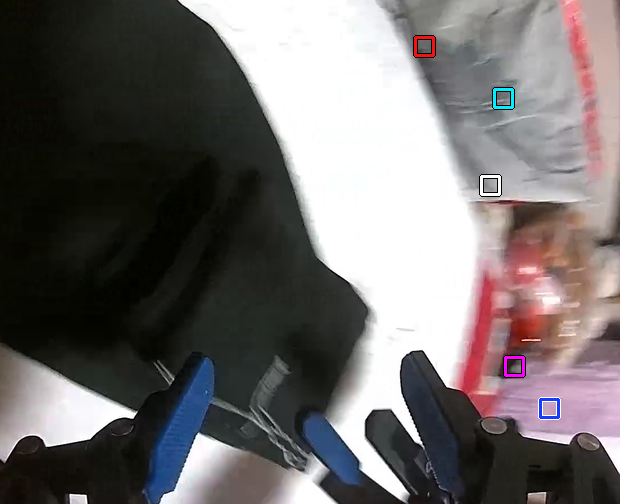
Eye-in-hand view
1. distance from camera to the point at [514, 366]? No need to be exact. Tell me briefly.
About 1.14 m from the camera.
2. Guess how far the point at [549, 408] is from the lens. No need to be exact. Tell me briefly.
Around 1.62 m.
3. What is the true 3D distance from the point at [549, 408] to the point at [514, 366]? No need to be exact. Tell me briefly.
Roughly 0.97 m in a straight line.
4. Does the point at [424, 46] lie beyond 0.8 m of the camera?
No.
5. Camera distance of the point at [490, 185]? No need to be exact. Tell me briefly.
0.53 m, roughly.
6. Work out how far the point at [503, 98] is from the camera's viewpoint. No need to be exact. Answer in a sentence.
The point at [503, 98] sits about 0.38 m away.
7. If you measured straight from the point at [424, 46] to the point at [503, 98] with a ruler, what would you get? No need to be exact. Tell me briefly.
0.12 m
